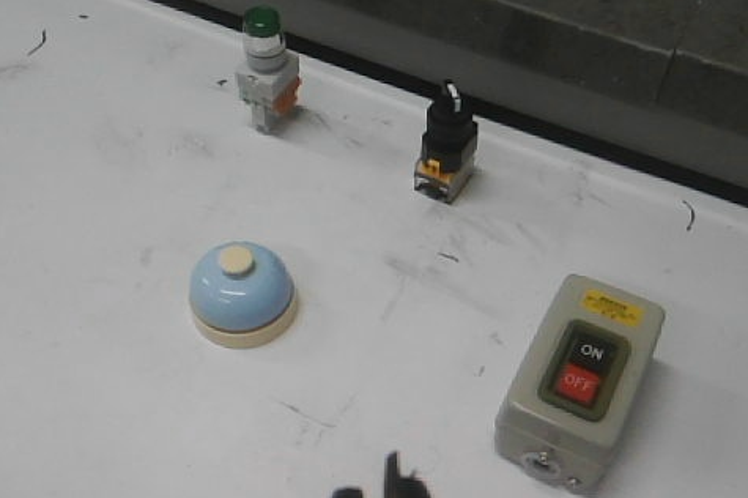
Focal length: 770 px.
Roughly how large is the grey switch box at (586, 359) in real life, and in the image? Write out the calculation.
Physical span: about 10.7 cm
Edges: (539, 478), (615, 288)
Apparent span = sqrt((615 - 539)^2 + (478 - 288)^2) = 205 px
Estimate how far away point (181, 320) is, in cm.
45.7
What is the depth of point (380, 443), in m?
0.41
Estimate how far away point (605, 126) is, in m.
0.53
